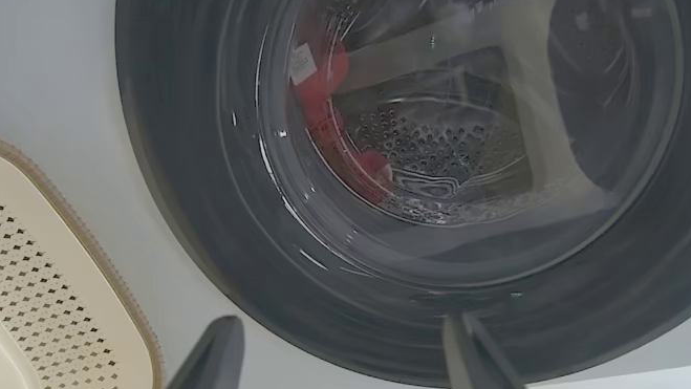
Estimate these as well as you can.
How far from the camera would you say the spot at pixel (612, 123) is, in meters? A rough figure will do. 0.36 meters.
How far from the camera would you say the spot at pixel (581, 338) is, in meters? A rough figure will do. 0.38 meters.
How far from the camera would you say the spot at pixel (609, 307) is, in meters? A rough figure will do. 0.37 meters.
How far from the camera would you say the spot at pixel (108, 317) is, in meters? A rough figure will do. 0.41 meters.
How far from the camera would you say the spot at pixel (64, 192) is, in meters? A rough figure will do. 0.41 meters.
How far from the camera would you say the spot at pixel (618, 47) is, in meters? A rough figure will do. 0.34 meters.
